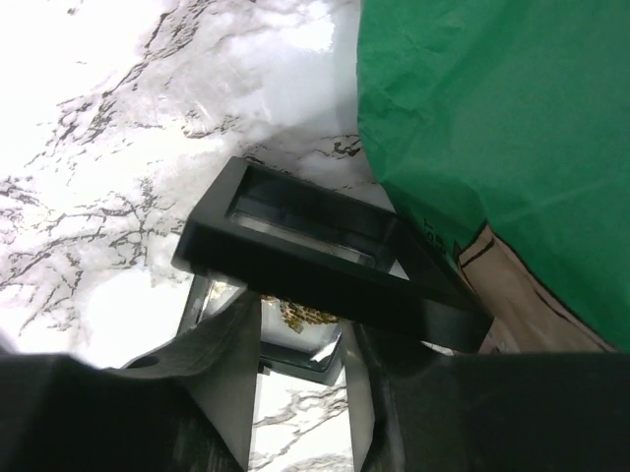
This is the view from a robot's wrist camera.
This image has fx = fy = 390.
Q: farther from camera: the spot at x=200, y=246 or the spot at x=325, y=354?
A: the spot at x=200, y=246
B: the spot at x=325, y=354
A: B: the spot at x=325, y=354
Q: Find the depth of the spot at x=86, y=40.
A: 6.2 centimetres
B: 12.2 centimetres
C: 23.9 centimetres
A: B: 12.2 centimetres
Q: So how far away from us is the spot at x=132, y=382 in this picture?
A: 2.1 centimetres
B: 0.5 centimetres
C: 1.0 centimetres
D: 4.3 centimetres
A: D: 4.3 centimetres
